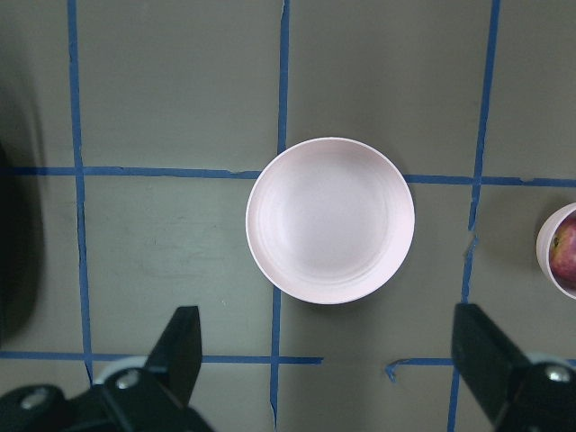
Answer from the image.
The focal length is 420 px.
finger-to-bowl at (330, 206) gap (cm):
35.5
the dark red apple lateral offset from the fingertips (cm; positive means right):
+29.3
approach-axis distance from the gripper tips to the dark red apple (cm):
32.9
